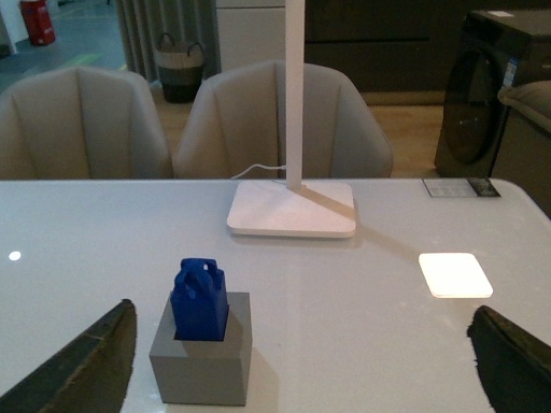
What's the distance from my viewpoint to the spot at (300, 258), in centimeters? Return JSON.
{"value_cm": 66.6}
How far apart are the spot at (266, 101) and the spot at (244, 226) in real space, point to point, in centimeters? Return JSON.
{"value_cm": 41.4}
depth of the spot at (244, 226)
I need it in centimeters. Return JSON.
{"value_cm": 70.8}
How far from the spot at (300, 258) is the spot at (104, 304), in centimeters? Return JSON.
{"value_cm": 29.2}
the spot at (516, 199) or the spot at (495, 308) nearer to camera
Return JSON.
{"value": "spot at (495, 308)"}
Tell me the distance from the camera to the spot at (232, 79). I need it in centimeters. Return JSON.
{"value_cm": 97.7}
